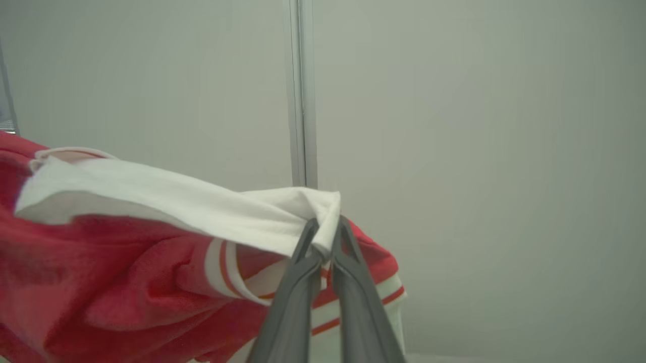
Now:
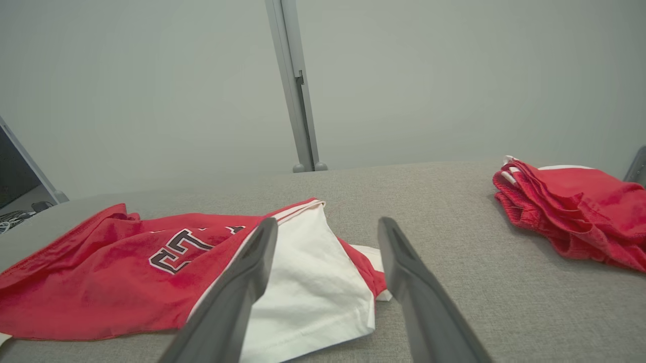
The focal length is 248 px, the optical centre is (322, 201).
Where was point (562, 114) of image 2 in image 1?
[571, 316]
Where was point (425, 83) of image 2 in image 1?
[426, 268]
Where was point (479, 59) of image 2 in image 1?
[478, 255]
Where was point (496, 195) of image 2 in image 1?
out of view
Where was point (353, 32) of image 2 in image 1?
[359, 216]
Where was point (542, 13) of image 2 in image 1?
[537, 224]
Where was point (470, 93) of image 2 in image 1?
[471, 283]
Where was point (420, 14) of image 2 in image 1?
[421, 211]
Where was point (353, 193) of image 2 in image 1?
out of view
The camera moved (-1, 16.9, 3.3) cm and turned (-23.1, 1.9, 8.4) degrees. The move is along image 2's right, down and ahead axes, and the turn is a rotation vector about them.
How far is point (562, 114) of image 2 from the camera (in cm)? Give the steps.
Same point in image 1: (571, 316)
Lens distortion: too large to triangulate
Depth by eye ≈ 63.1 cm
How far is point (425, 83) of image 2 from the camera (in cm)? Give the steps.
Same point in image 1: (426, 268)
Lens distortion: small
Corrected for the turn = (426, 268) rotated by (23.1, -1.9, -8.4) degrees = (416, 151)
Parallax in y = 151 - 83 = 68 px
Pixels from centre = 151 - 201 = -50 px
Depth = (focal length · move down - pixels from centre · move ahead) / parallax = (248 · 16.9 - (-50) · 3.3) / 68 = (4191.2 - (-165)) / 68 = 4356.2 / 68 = 64.1 cm
